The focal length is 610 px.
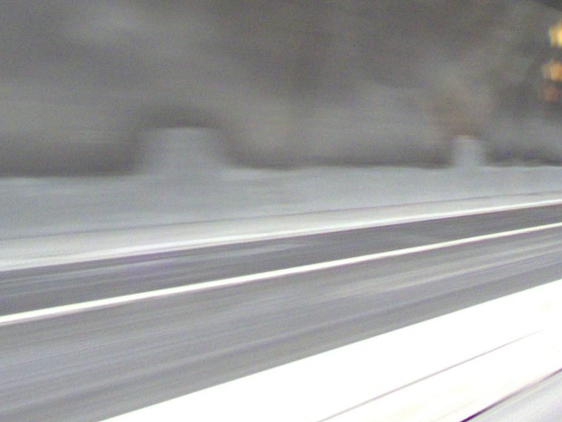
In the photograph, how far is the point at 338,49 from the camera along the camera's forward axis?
13.2 m

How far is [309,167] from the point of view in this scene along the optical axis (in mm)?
13238

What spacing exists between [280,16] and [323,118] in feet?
8.70

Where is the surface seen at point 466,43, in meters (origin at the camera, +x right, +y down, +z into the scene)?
(4.91, -4.28, 16.10)

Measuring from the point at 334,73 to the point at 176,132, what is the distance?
13.9ft

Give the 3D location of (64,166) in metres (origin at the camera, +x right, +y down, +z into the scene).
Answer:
(-3.42, -0.68, 9.46)

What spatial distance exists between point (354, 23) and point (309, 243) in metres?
5.72

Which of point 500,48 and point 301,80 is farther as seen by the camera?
point 500,48

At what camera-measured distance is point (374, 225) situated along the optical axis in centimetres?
1192

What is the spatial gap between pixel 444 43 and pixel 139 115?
872cm

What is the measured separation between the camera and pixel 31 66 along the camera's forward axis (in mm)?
8925

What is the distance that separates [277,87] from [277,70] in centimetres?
33

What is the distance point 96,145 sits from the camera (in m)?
9.85

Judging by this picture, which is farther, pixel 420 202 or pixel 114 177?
pixel 420 202

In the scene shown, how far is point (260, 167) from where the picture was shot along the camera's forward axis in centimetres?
1228

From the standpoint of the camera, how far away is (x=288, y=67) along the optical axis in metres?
12.4

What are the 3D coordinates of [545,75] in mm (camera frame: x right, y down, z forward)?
(8478, -4198, 19742)

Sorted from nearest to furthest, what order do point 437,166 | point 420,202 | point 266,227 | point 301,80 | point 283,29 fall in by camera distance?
1. point 266,227
2. point 283,29
3. point 301,80
4. point 420,202
5. point 437,166

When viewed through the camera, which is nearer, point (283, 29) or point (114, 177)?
point (114, 177)

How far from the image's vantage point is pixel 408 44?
14.6m

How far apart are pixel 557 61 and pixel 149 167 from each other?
1505 cm

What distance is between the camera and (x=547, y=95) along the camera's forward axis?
2054 centimetres

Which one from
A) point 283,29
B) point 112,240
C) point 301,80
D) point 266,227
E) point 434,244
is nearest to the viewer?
point 112,240
